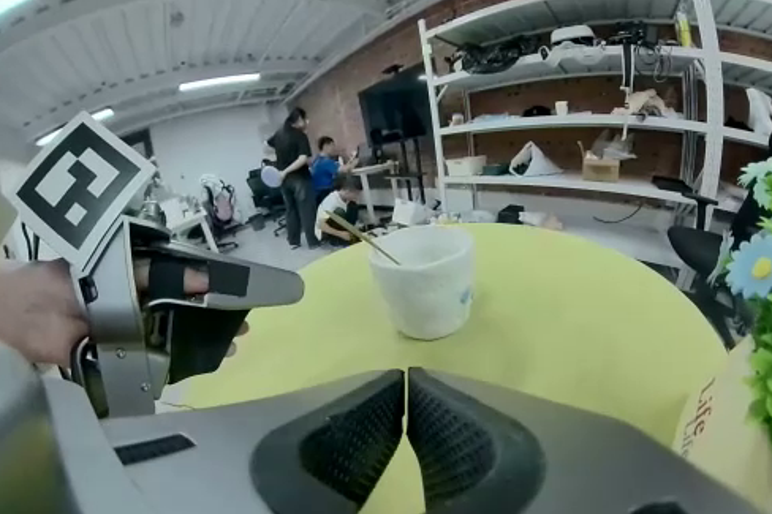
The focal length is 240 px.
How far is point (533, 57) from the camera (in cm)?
125.4
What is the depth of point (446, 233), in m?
0.27
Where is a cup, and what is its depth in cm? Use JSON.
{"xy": [424, 282], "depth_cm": 20.1}
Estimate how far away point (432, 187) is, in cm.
323.6
